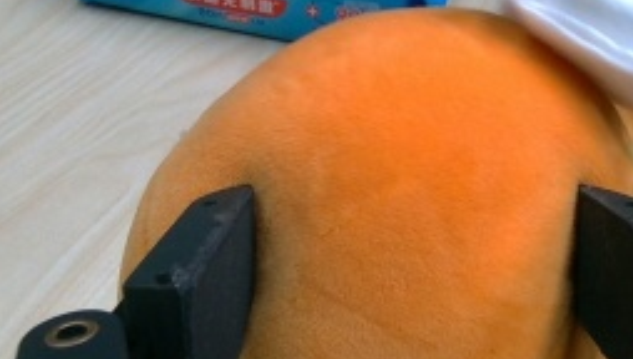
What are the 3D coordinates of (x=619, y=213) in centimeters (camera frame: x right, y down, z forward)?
(4.4, 0.5, 7.5)

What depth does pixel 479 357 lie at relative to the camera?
0.257ft

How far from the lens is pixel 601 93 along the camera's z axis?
91 millimetres

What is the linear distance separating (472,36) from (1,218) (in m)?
0.19

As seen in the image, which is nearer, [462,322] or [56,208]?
[462,322]

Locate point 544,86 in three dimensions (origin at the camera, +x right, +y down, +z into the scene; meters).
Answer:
(0.038, -0.016, 0.087)

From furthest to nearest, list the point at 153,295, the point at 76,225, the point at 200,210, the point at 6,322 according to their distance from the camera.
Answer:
the point at 76,225
the point at 6,322
the point at 200,210
the point at 153,295

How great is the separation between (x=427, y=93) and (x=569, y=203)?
29 millimetres

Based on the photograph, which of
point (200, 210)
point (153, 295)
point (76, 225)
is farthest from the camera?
point (76, 225)

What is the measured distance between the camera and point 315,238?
88mm

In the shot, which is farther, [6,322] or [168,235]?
[6,322]

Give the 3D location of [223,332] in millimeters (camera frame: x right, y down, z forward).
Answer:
(-13, 22, 77)

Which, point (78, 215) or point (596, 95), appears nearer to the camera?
point (596, 95)

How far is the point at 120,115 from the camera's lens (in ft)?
0.83

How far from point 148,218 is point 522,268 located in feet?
0.22

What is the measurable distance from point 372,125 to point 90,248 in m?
0.15

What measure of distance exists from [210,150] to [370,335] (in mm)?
45

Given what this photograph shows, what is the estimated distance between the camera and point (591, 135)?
0.289 feet

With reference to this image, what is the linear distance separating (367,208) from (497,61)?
0.109ft

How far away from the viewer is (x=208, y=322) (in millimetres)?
71

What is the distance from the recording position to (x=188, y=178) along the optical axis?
0.336ft

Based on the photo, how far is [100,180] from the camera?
0.22 m

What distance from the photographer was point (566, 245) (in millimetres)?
84
